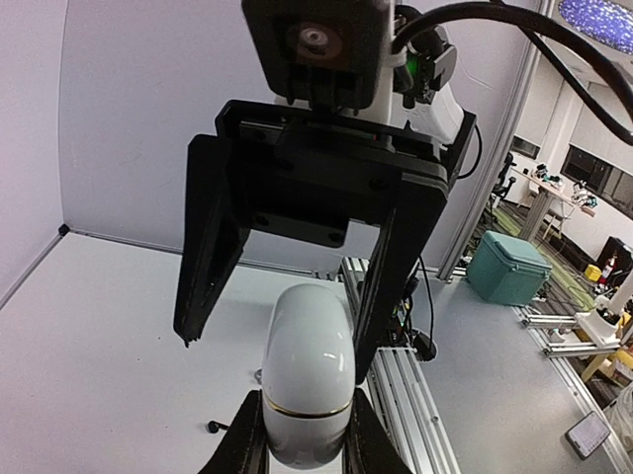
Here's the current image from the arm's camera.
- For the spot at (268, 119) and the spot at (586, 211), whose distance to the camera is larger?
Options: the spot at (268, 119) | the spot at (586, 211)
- the spot at (586, 211)
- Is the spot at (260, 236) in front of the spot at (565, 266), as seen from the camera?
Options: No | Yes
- Yes
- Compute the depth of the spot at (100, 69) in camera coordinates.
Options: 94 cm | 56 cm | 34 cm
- 56 cm
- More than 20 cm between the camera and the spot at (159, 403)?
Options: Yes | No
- Yes
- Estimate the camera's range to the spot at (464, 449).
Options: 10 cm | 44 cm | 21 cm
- 44 cm
